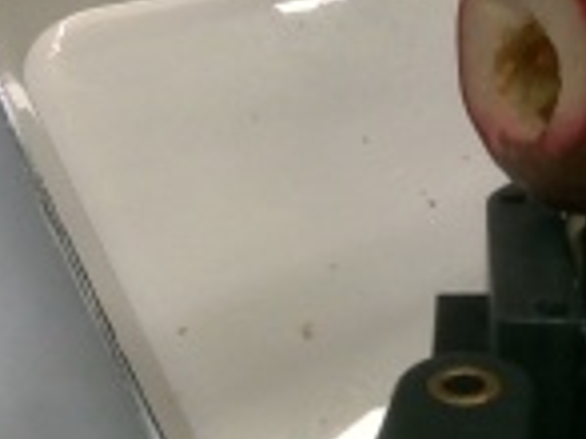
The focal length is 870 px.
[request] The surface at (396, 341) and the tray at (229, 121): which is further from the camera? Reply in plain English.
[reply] The tray at (229, 121) sits farther back.
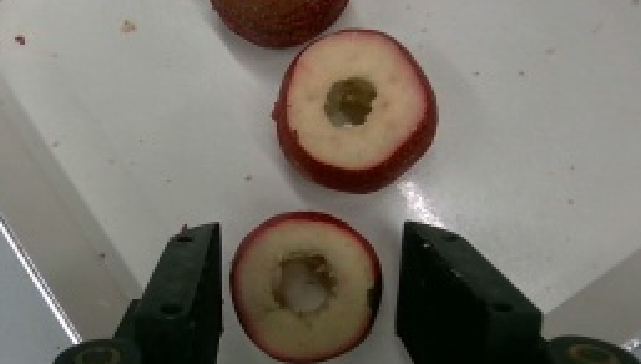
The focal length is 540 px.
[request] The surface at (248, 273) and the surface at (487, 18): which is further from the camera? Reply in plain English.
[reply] The surface at (487, 18) sits farther back.
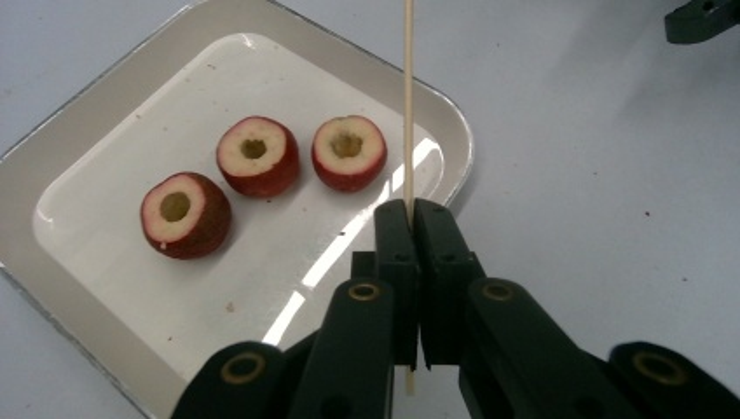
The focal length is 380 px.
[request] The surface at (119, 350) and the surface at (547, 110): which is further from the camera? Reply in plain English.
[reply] The surface at (547, 110) sits farther back.
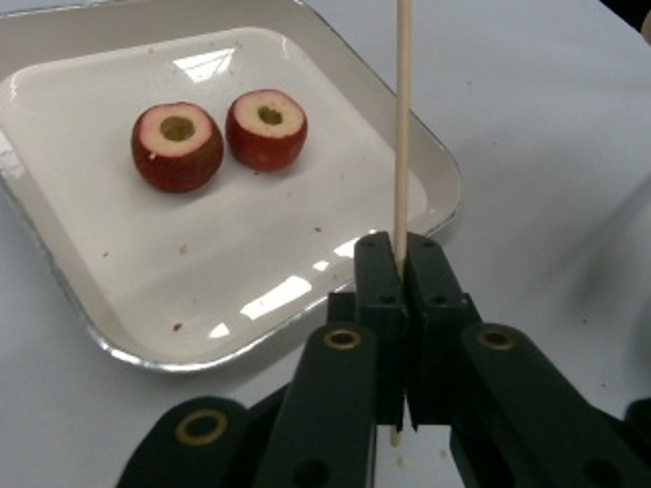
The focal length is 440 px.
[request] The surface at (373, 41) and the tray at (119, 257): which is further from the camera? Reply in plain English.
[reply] The surface at (373, 41) sits farther back.
